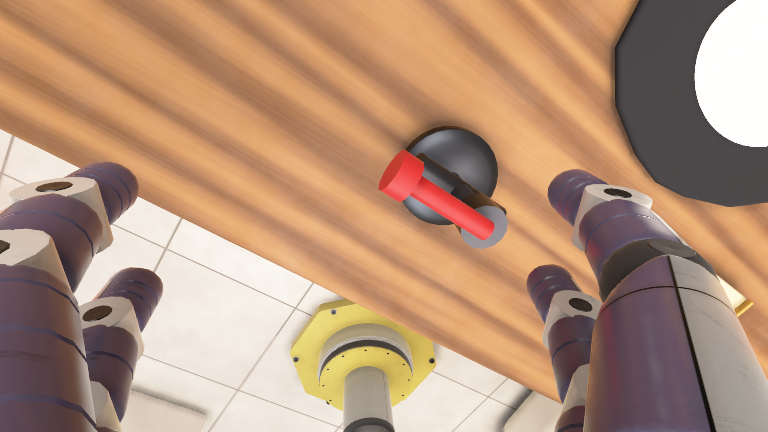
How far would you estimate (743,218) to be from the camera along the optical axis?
440mm

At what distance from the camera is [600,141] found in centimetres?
38.5

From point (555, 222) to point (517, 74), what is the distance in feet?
0.57

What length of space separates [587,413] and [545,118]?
1.151ft

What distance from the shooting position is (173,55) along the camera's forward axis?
0.32 metres

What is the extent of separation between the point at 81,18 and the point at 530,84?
39.7 centimetres

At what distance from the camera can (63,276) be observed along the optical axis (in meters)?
0.10

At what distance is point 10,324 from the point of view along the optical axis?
7.0 centimetres

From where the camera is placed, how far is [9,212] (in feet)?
0.38

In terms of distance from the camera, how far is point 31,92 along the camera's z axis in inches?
12.74

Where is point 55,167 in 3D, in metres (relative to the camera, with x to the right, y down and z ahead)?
(-1.006, -0.148, 1.125)

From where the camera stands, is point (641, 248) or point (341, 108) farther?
point (341, 108)

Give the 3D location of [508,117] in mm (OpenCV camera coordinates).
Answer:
(124, -98, 367)

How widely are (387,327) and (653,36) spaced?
126.2 cm

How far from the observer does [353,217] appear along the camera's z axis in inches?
15.68

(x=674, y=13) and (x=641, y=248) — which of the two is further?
(x=674, y=13)

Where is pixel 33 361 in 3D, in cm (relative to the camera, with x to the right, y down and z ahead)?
(-6.2, 2.6, 6.5)

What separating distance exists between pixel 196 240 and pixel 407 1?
1.19m

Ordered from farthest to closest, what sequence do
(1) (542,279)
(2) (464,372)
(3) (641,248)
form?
(2) (464,372), (1) (542,279), (3) (641,248)

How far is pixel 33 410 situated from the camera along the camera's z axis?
0.185ft

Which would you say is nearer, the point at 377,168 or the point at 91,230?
the point at 91,230

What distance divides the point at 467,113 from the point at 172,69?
0.27 m

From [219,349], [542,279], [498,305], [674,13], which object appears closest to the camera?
[542,279]
